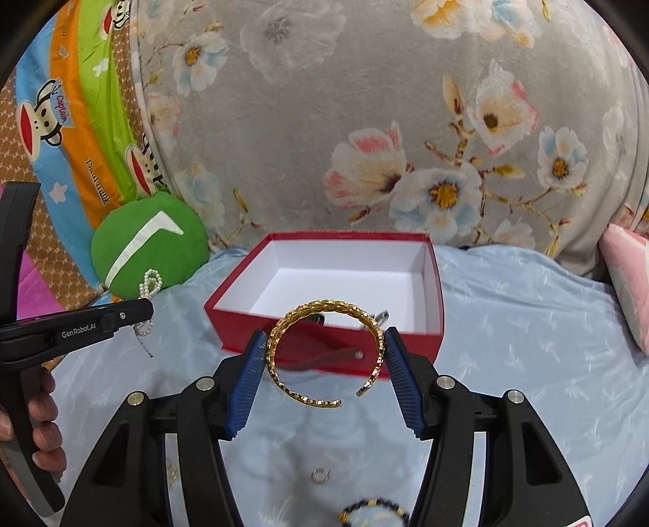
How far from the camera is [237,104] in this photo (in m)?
0.43

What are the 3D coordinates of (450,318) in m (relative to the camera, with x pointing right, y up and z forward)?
(0.212, -0.078, 0.390)

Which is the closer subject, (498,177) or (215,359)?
(215,359)

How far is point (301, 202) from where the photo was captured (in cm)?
56.3

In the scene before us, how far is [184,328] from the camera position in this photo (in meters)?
0.42

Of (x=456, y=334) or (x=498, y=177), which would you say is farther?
(x=498, y=177)

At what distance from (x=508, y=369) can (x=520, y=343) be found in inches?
2.72

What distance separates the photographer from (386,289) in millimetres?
459

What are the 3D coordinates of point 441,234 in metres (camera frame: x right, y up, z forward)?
(0.271, 0.089, 0.544)

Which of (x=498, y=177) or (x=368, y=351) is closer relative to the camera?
(x=368, y=351)

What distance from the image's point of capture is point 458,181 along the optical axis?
449 mm

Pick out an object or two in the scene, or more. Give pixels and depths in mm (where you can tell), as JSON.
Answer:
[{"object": "pale blue bed sheet", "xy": [527, 324], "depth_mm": 340}, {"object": "strap handle", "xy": [324, 358], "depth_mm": 289}, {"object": "dark bead bracelet", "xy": [373, 508]}]

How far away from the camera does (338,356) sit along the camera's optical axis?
29.3cm

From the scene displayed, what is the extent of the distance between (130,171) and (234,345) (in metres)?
0.60

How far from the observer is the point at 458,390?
0.06 m

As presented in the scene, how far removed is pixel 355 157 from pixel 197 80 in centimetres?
41.5

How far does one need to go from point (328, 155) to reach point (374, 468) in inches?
20.55

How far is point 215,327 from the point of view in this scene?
0.35 metres
